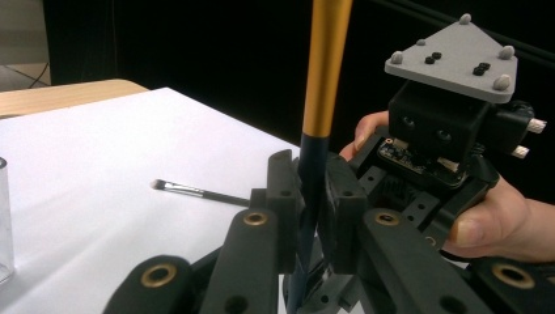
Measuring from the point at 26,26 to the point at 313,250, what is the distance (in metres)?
1.778

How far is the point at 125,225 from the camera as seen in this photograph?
244 millimetres

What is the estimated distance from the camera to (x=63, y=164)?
0.281 metres

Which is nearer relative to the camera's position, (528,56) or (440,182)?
(440,182)

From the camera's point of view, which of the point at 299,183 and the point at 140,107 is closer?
the point at 299,183

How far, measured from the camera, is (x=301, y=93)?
992 millimetres

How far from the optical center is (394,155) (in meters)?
0.163

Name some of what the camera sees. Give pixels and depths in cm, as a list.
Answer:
- gold ferrule (325, 66): 7.0 cm

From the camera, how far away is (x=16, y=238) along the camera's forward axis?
0.665 feet

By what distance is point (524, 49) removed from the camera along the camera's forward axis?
778 millimetres

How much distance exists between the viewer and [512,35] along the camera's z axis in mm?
781

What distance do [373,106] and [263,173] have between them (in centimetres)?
69.0

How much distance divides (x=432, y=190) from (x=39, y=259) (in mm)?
257

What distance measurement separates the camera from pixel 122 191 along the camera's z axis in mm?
278

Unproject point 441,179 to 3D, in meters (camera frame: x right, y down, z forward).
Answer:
(0.085, 0.012, 0.146)

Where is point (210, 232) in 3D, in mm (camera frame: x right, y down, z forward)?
(-65, 72, 271)

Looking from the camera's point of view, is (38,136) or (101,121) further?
(101,121)
